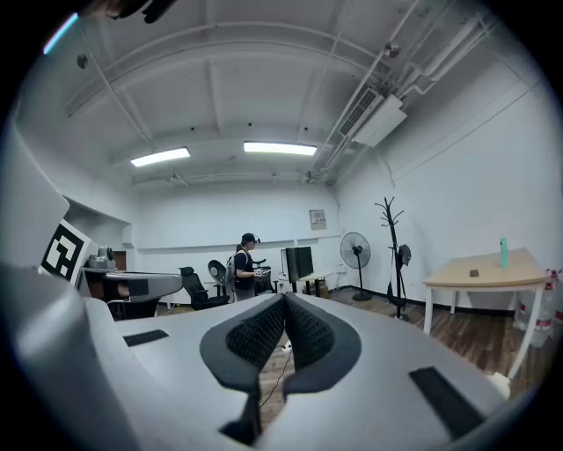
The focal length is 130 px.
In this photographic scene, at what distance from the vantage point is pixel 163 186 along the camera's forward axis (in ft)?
11.49

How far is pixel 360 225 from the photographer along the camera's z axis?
329.7 centimetres

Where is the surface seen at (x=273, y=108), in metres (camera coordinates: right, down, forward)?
(-0.203, -2.290, 2.114)

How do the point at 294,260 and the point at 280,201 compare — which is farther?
the point at 280,201

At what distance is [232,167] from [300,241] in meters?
2.91

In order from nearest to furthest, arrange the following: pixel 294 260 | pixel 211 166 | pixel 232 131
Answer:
pixel 294 260 → pixel 232 131 → pixel 211 166

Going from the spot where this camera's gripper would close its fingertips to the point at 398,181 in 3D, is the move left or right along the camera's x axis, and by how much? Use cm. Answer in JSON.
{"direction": "right", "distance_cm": 225.7}

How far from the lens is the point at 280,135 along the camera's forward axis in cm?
277.8

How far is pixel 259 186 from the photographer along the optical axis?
4.03 metres

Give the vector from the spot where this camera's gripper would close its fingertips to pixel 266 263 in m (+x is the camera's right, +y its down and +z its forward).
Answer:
(-0.477, 0.963, 3.527)

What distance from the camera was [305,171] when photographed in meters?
3.89

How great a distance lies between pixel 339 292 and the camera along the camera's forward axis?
132.37 inches

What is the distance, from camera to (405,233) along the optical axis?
203.1 centimetres

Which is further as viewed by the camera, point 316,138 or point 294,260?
point 316,138

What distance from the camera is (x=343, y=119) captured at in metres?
2.10

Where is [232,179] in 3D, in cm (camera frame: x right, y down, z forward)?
(-154.6, -145.1, 382.0)

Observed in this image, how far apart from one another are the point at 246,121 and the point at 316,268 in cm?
411.2

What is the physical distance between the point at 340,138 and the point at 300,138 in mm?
1015

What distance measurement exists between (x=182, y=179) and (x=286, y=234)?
3462 millimetres

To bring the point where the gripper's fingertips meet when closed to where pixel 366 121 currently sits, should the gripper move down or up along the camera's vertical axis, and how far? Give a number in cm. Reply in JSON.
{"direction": "up", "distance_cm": 189.8}

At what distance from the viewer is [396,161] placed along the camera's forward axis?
81.38 inches

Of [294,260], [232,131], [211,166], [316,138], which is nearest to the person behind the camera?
[294,260]

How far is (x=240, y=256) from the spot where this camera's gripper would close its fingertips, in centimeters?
190.1

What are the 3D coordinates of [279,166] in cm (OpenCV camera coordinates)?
(-12.8, -178.2, 379.3)

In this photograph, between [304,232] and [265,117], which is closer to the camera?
[265,117]

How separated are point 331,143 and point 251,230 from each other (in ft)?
10.38

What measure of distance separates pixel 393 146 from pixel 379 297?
10.741ft
